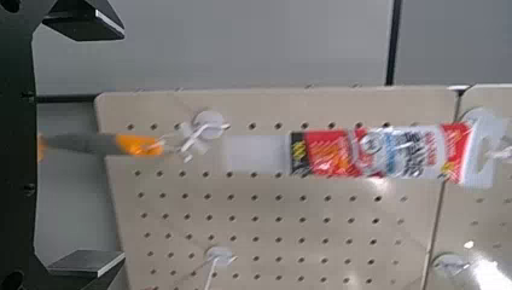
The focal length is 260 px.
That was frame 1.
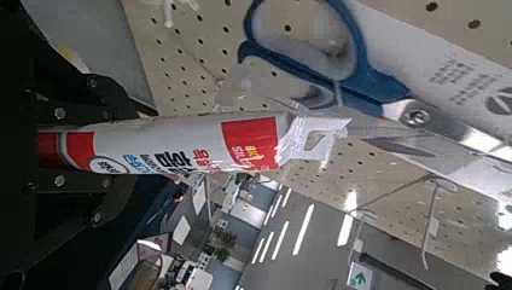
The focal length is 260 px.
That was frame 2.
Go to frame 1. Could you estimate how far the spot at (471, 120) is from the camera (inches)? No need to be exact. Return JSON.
{"answer_in": 11}
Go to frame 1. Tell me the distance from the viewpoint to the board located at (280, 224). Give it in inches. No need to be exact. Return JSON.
{"answer_in": 13}
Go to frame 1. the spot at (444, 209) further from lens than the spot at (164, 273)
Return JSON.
{"answer": false}
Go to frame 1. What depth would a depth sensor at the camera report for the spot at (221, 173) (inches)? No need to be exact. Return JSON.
{"answer_in": 12}
